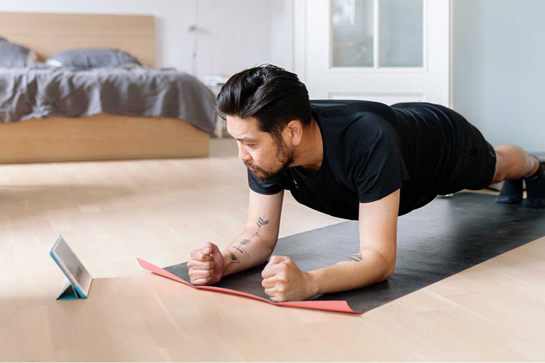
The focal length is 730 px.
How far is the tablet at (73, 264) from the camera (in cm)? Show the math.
Endpoints: (60, 235), (69, 300)
Physical size ~ 15.8 cm
Apparent size = sqrt((69 - 60)**2 + (300 - 235)**2) = 66 px
Distance = focal length * physical size / apparent size = 730 * 15.8 / 66 = 174.8 cm
